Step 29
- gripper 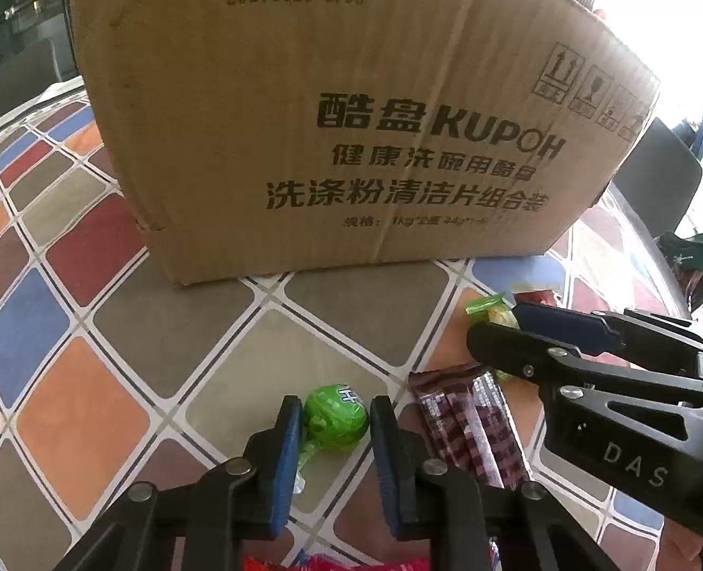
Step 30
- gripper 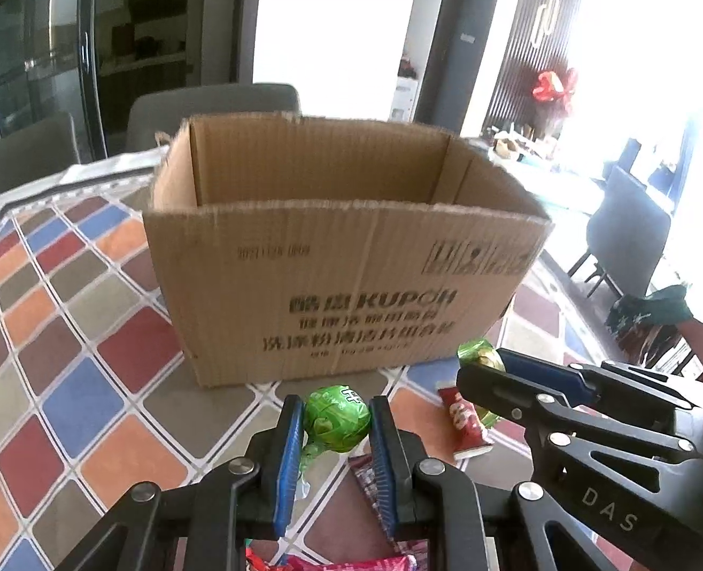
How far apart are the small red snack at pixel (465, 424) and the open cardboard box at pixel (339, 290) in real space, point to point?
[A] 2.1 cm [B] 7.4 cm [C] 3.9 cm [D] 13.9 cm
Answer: D
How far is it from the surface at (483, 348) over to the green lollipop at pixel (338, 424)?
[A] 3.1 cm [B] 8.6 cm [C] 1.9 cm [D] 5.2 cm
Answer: B
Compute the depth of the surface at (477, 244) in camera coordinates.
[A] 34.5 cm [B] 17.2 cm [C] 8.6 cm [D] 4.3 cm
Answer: B
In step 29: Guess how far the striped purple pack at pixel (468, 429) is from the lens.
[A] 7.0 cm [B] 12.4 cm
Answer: B
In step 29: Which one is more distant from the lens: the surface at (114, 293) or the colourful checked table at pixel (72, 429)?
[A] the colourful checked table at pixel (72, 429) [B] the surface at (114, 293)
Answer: B
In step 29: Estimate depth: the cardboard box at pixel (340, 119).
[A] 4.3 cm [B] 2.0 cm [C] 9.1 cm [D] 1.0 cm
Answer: C
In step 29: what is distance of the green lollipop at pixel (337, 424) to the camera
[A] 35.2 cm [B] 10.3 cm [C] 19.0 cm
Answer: B
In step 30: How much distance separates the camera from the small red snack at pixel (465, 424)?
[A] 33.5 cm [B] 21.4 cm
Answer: B
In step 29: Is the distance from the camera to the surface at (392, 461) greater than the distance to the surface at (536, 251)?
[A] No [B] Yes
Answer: A
